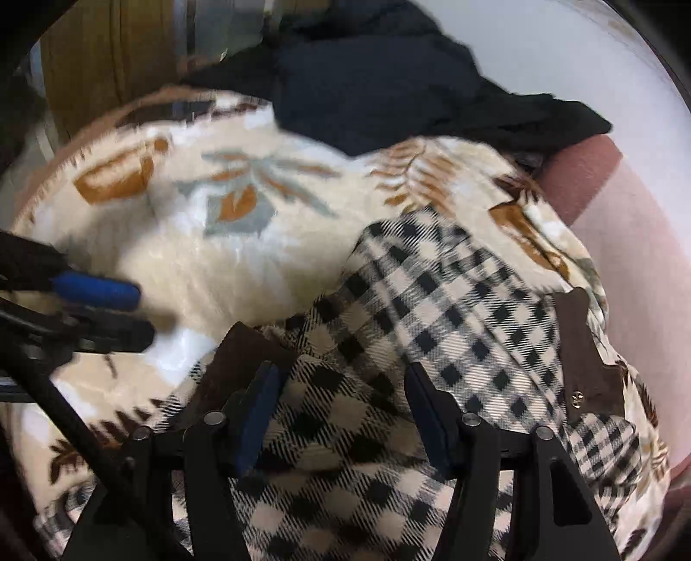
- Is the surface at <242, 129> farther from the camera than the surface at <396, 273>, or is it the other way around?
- The surface at <242, 129>
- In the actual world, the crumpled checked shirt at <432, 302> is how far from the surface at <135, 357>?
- 194 mm
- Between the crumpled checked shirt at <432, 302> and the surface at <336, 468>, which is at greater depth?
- The crumpled checked shirt at <432, 302>
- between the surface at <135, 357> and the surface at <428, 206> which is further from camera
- The surface at <428, 206>
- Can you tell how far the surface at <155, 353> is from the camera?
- 129 mm
